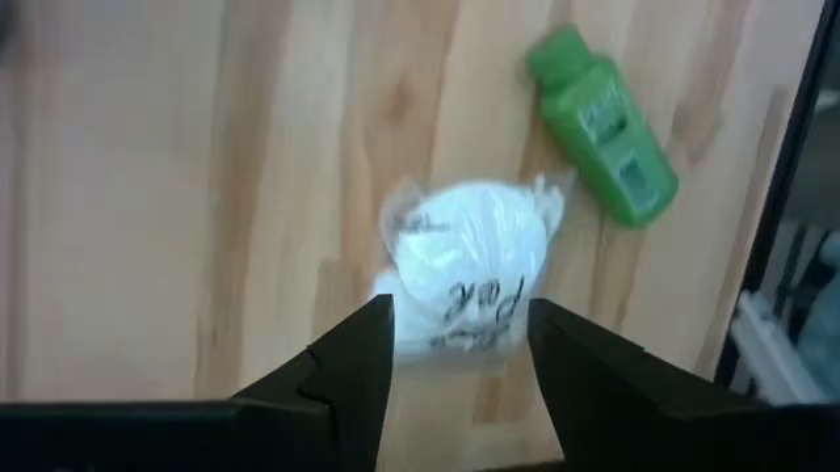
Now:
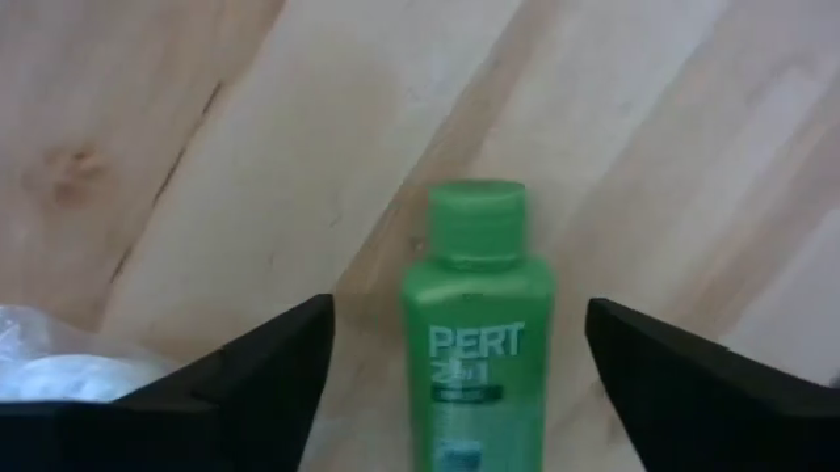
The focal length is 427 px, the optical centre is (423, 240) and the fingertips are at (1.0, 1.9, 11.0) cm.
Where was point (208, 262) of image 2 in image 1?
[470, 130]
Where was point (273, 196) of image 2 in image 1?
[489, 82]
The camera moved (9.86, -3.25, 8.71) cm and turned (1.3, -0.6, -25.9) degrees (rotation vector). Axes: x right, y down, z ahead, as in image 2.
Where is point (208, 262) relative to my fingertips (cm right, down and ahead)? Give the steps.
Same point in image 1: (470, 130)
Lens distortion: small
Without the rotation = (470, 130) rotated by (-1.3, 0.6, 25.9) degrees = (515, 172)
Disparity in x = 515 - 208 = 307 px
Pixels from centre = 515 - 423 = 92 px
Depth = (focal length * move right - pixels from centre * move ahead) / disparity = (427 * 9.86 - 92 * 8.71) / 307 = (4210.22 - 801.32) / 307 = 3408.9 / 307 = 11.1 cm
Right of the camera = (x - centre x) * depth / focal length = (208 - 423) * 11.1 / 427 = -5.6 cm
Down from the camera = (y - centre y) * depth / focal length = (262 - 240) * 11.1 / 427 = 0.6 cm
Offset = (right, down, depth) - fingertips = (-5.6, 0.6, 11.1) - (1.0, 1.9, 11.0) = (-6.6, -1.3, 0.1) cm
Between the fingers? no
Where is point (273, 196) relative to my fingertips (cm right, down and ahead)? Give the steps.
Same point in image 1: (489, 82)
Lens distortion: small
Without the rotation = (489, 82) rotated by (-1.3, 0.6, 25.9) degrees = (553, 138)
Disparity in x = 553 - 273 = 280 px
Pixels from centre = 553 - 423 = 130 px
Depth = (focal length * move right - pixels from centre * move ahead) / disparity = (427 * 9.86 - 130 * 8.71) / 280 = (4210.22 - 1132.3) / 280 = 3077.92 / 280 = 11.0 cm
Right of the camera = (x - centre x) * depth / focal length = (273 - 423) * 11.0 / 427 = -3.9 cm
Down from the camera = (y - centre y) * depth / focal length = (196 - 240) * 11.0 / 427 = -1.1 cm
Offset = (right, down, depth) - fingertips = (-3.9, -1.1, 11.0) - (1.0, 1.9, 11.0) = (-4.9, -3.0, 0.0) cm
Between the fingers? no
